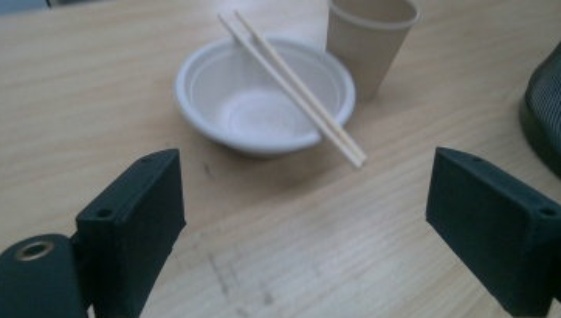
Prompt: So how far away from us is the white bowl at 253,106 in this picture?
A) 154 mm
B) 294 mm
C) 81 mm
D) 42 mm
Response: B)

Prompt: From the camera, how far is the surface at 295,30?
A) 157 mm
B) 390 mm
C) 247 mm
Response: B)

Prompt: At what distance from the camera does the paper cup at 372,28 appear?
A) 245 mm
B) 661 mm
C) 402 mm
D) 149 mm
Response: A)

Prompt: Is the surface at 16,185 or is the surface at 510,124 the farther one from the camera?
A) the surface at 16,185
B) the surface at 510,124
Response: B)

